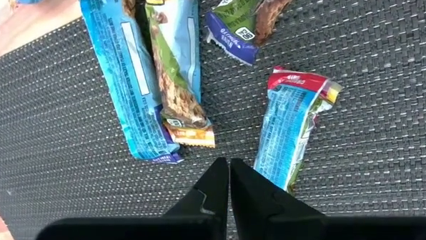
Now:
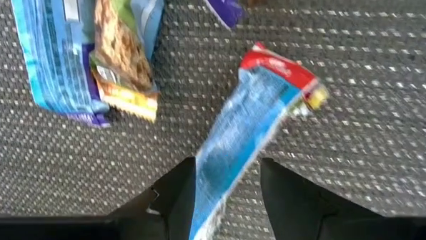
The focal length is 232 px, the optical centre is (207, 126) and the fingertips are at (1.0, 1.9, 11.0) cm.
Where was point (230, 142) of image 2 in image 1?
[275, 147]
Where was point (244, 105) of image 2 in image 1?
[277, 116]
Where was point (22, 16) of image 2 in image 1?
[117, 101]
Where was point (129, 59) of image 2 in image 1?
[187, 107]
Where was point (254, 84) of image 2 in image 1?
[280, 98]
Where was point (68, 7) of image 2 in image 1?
[142, 86]
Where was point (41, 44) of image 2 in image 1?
[130, 115]
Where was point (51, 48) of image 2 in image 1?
[137, 116]
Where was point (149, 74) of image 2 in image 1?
[203, 113]
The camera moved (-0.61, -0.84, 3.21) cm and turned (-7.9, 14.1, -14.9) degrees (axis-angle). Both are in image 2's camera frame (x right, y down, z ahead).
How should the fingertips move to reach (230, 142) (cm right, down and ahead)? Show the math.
In image 1: (275, 147)
Lens distortion: small, but the parallax is too slight for a reliable depth
Depth ≈ 9.8 cm
Right of the camera = (x − centre x) × depth ÷ focal length = (230 − 207) × 9.8 ÷ 232 = 1.0 cm
Down from the camera = (y − centre y) × depth ÷ focal length = (142 − 126) × 9.8 ÷ 232 = 0.7 cm
Offset = (right, down, depth) − fingertips = (1.0, 0.7, 9.8) − (1.0, 1.9, 11.0) = (0.0, -1.2, -1.2) cm
If I closed now, would that point be between the fingertips? maybe
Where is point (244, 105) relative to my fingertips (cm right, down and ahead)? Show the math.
In image 1: (277, 116)
Lens distortion: small
With the camera's turn undone = (277, 116) rotated by (7.9, -14.1, 14.9) degrees = (223, 96)
Parallax in x = 223 − 244 = -21 px
Pixels from centre = 223 − 207 = 16 px
Depth = (focal length × move right − pixels from centre × move ahead) ÷ parallax = (232 × (-0.61) − 16 × 3.21) ÷ (-21) = (-141.52 − 51.36) ÷ (-21) = -192.88 ÷ (-21) = 9.2 cm
Right of the camera = (x − centre x) × depth ÷ focal length = (244 − 207) × 9.2 ÷ 232 = 1.5 cm
Down from the camera = (y − centre y) × depth ÷ focal length = (105 − 126) × 9.2 ÷ 232 = -0.8 cm
Offset = (right, down, depth) − fingertips = (1.5, -0.8, 9.2) − (1.0, 1.9, 11.0) = (0.5, -2.7, -1.8) cm
If I closed now, would that point be between the fingertips? no
